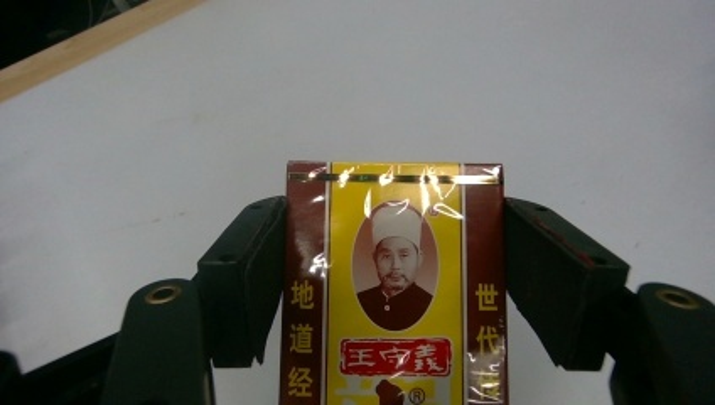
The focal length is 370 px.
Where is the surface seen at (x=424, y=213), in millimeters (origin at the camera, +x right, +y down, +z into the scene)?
(17, 3, 96)

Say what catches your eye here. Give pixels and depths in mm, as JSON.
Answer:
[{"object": "yellow-and-maroon packet", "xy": [392, 287], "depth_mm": 94}]

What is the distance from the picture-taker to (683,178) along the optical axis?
0.167 meters

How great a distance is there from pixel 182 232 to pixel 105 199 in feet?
0.182

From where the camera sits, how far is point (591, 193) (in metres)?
0.168

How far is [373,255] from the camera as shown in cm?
9.5

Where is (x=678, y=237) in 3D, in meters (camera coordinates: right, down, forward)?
(0.135, 0.014, 0.153)

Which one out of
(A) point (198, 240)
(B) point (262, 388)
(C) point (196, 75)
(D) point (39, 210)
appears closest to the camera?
(B) point (262, 388)

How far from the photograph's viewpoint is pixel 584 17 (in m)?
0.233

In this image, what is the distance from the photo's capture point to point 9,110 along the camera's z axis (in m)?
0.248

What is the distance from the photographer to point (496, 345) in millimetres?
91

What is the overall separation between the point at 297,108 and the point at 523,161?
129 mm

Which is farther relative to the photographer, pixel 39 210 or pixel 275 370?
pixel 39 210

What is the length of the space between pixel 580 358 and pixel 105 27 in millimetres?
414

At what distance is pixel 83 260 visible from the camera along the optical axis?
0.591ft

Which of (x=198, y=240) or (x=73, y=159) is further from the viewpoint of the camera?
(x=73, y=159)

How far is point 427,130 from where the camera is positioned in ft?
0.652

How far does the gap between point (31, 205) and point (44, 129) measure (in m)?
0.062
